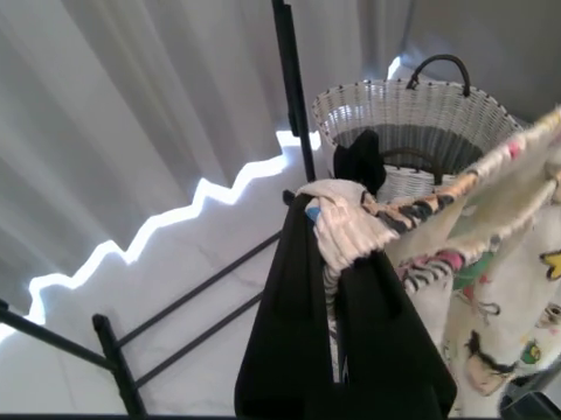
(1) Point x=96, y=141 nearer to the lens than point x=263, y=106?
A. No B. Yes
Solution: B
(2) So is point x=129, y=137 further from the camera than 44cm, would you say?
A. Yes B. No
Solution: A
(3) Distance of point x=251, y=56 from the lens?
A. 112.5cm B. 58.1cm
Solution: A
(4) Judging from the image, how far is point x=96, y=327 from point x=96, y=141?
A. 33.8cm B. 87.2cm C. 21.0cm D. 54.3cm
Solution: D
